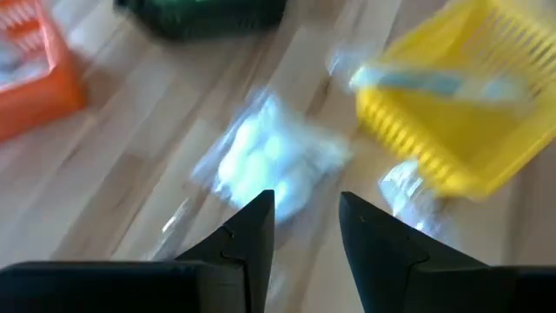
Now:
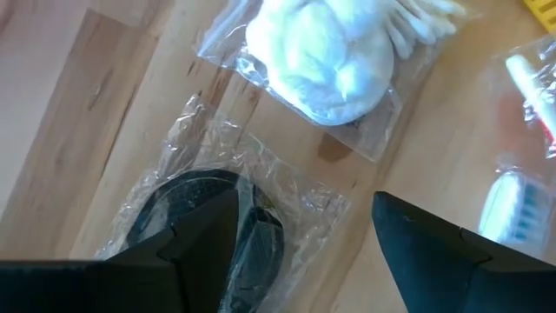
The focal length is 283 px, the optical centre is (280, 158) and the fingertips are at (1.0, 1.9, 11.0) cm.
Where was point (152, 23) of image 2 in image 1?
[162, 159]
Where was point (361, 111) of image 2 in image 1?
[294, 209]
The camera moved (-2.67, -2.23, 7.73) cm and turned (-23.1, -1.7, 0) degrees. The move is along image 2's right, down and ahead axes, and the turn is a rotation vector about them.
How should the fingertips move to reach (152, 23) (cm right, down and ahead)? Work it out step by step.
Match in image 1: (162, 159)
Lens distortion: small, but there's too little parallax to triangulate reliably
Estimated depth ~ 15.0 cm
Right of the camera ~ -6.9 cm
Down from the camera ~ -7.3 cm
From the fingertips = (right, down, depth) - fingertips = (-6.9, -7.3, 15.0) - (1.0, 1.9, 11.0) = (-7.9, -9.2, 4.0) cm
Between the fingers? no
